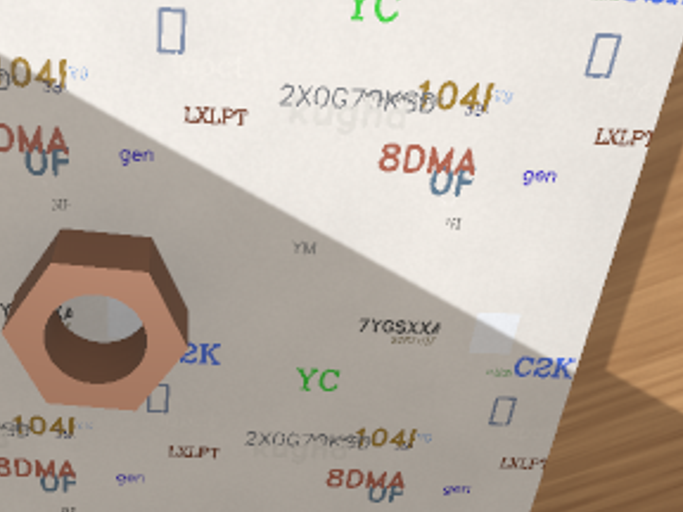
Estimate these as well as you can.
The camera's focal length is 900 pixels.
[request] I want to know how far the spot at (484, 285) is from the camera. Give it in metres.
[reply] approximately 0.160 metres
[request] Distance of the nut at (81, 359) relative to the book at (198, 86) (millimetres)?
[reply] approximately 48 millimetres
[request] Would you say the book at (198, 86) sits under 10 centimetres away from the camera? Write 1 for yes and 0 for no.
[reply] 0
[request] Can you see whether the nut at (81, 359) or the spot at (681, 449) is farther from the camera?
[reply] the spot at (681, 449)
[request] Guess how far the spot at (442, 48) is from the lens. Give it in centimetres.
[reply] approximately 14.1 centimetres
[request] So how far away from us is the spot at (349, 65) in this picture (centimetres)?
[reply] approximately 14.0 centimetres
